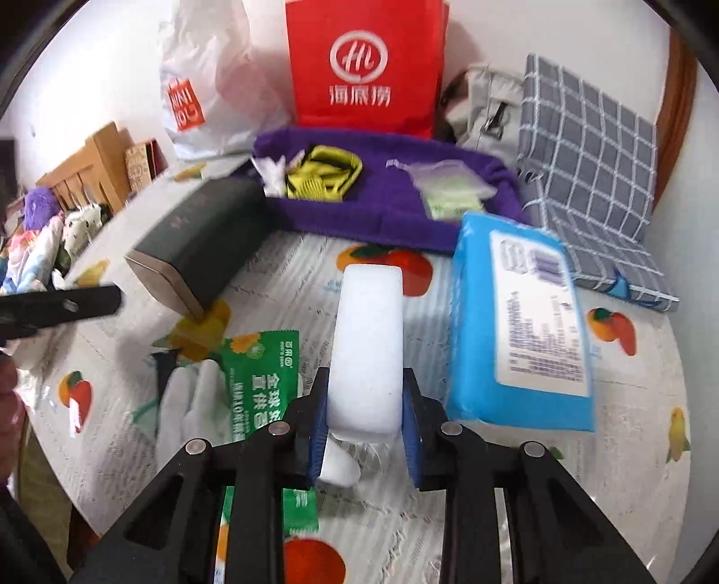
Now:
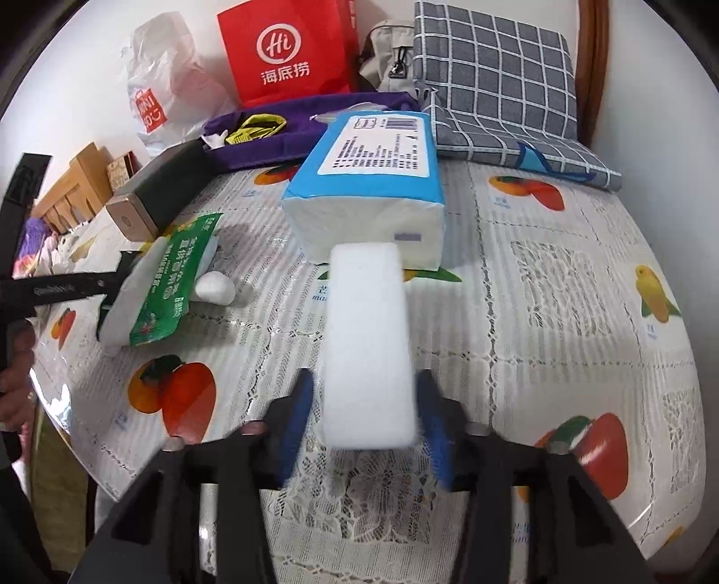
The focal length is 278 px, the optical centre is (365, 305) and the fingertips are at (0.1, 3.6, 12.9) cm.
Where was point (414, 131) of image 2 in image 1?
[565, 291]
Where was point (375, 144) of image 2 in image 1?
[539, 319]
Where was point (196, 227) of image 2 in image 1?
[269, 353]
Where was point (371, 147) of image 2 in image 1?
[537, 327]
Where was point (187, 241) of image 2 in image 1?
[262, 379]
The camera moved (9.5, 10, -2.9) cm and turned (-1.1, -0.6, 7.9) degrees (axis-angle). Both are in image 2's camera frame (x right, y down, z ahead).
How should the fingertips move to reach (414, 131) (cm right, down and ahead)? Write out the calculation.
In image 1: (565, 291)
Lens distortion: too large to triangulate
Depth by eye ≈ 17.6 cm
Right of the camera ≈ 3.7 cm
Down from the camera ≈ -13.0 cm
Offset = (right, down, depth) - fingertips = (3.7, -13.0, 17.6) - (0.1, 3.6, 12.9) = (3.6, -16.6, 4.7) cm
Would closing now pinch that exact spot? no
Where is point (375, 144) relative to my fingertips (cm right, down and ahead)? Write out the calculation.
In image 1: (539, 319)
Lens distortion: too large to triangulate
Depth by eye ≈ 16.4 cm
Right of the camera ≈ 0.7 cm
Down from the camera ≈ -10.8 cm
Offset = (right, down, depth) - fingertips = (0.7, -10.8, 16.4) - (0.1, 3.6, 12.9) = (0.6, -14.4, 3.5) cm
Would closing now pinch that exact spot? no
